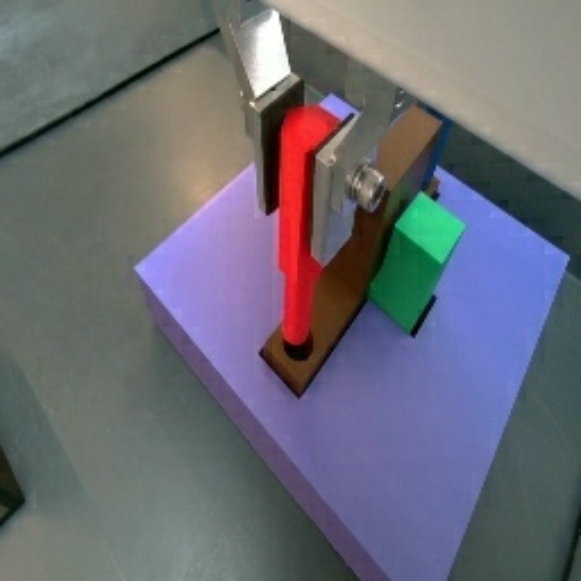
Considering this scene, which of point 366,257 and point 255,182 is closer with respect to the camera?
point 366,257

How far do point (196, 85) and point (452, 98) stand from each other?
1.419 feet

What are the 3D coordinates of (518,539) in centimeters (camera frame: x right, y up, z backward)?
(15.3, -12.2, -22.9)

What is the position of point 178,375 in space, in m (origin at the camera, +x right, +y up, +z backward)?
(-0.081, -0.049, -0.269)

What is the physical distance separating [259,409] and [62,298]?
0.657 feet

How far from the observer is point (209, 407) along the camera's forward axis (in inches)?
10.21

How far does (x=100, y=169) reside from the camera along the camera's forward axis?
366 millimetres

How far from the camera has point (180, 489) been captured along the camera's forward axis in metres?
0.234

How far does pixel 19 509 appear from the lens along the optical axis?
224 mm

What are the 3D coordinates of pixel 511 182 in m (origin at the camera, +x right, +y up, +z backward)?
(0.218, 0.077, -0.337)

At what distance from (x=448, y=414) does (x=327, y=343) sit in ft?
0.254

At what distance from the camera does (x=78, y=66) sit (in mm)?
401

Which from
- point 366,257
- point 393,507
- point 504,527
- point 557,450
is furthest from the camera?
point 557,450

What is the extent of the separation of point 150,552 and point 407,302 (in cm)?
19.6

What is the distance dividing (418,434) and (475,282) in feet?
0.339

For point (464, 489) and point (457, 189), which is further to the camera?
point (457, 189)

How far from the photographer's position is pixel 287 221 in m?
0.152

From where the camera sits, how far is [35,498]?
227 mm

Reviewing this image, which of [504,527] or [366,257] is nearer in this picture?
[366,257]

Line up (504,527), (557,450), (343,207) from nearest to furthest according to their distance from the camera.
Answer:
(343,207), (504,527), (557,450)

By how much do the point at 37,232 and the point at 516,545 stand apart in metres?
0.424

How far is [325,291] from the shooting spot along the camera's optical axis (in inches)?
9.10

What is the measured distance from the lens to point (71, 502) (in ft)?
0.743
